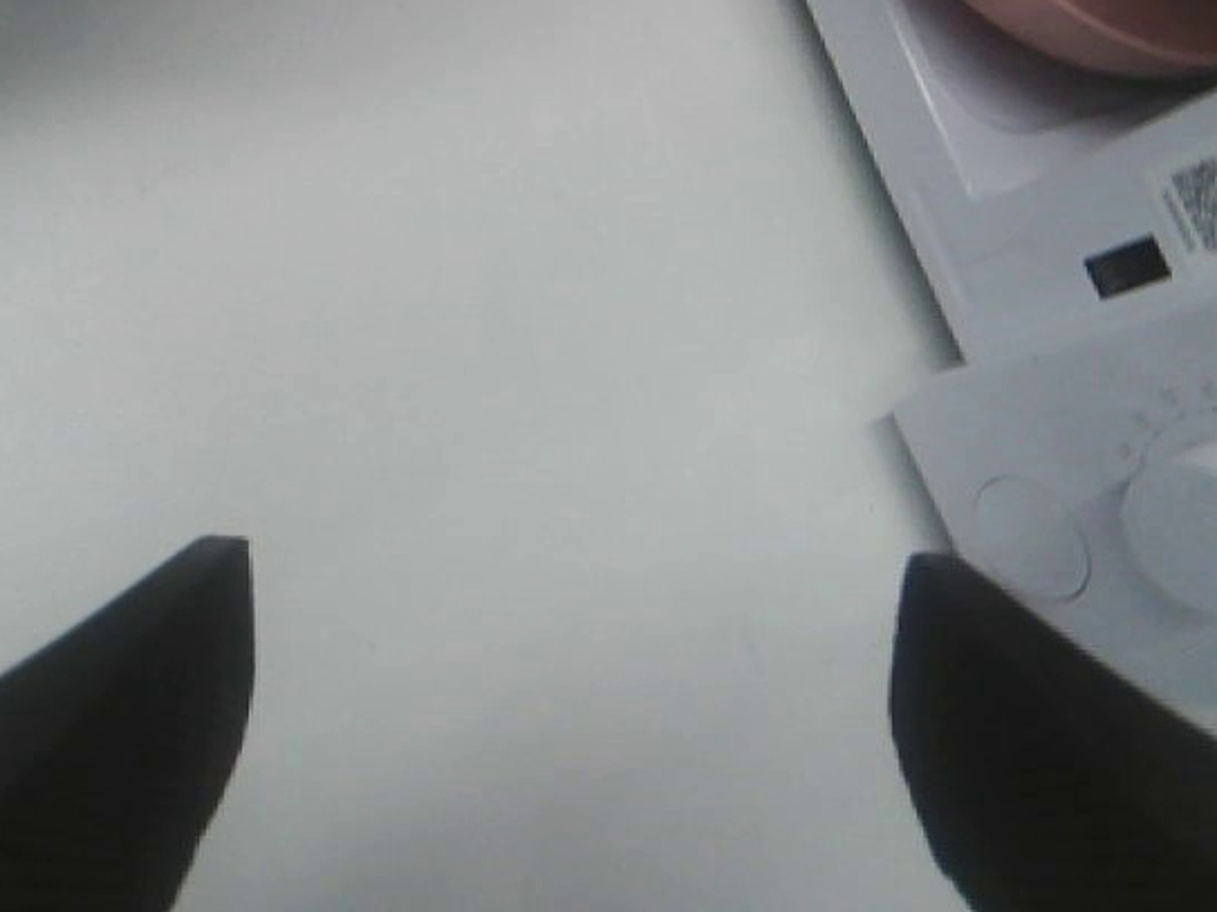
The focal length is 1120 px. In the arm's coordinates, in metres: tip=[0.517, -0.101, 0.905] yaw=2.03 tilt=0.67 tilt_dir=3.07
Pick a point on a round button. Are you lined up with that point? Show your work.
Round button: at (1213, 514)
Where the gripper would land if lowered vertically: (323, 588)
Offset right in the image ~ 0.160 m
Offset up in the image ~ 0.016 m
Image right, in the arm's axes = (cos(yaw), sin(yaw)) = (cos(2.03), sin(2.03)) = (-0.443, 0.896)
Image up, in the arm's axes = (-sin(yaw), cos(yaw)) = (-0.896, -0.443)
Move = offset right * image right + offset up * image up = 0.160 * (-0.443, 0.896) + 0.016 * (-0.896, -0.443) = (-0.085, 0.136) m
Goal = tip + move = (0.517, -0.101) + (-0.085, 0.136) = (0.432, 0.035) m
Length of the move = sqrt((-0.085)**2 + 0.136**2) = 0.160 m
Lined up (within 0.02 m)? 0.160 >= 0.02, so no
